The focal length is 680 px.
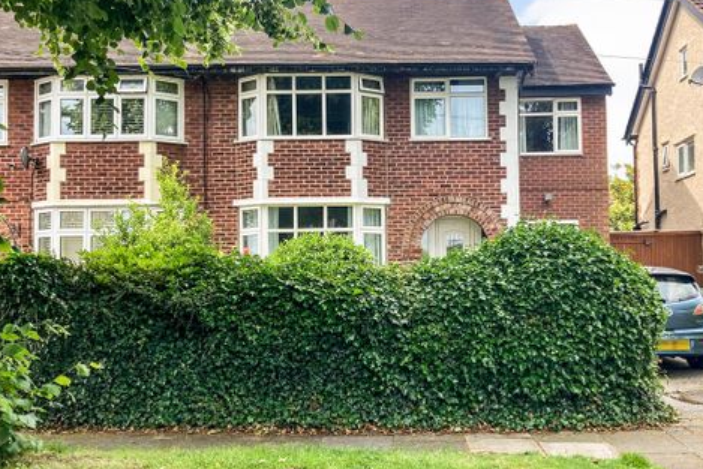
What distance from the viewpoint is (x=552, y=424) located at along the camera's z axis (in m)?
6.71

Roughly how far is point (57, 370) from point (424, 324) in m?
3.78

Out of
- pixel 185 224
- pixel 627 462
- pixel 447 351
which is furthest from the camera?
pixel 185 224

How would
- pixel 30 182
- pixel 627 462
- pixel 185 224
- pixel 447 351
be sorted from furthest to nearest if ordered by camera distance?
1. pixel 30 182
2. pixel 185 224
3. pixel 447 351
4. pixel 627 462

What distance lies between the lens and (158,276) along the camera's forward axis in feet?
23.3

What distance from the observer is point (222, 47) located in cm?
690

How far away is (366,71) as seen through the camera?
14854mm

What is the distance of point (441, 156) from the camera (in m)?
14.9

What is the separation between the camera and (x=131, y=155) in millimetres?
14888

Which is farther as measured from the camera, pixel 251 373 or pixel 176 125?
pixel 176 125

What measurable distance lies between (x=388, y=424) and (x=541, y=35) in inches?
639

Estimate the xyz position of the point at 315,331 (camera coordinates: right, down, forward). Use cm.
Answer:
(-36, 99, 694)

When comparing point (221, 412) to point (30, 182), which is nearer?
point (221, 412)

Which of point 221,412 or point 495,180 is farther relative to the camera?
point 495,180

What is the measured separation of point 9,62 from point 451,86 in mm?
9588

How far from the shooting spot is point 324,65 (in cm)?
1465

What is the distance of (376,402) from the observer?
6.89m

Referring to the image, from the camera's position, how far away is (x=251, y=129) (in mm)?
15102

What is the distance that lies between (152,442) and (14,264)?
2339 mm

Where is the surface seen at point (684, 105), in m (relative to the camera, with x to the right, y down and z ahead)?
(10.44, -4.06, 20.82)

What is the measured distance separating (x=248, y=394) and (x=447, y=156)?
914 cm

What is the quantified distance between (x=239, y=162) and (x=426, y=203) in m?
4.17

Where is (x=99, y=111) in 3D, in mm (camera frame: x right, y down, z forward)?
(-5229, -2557, 14745)
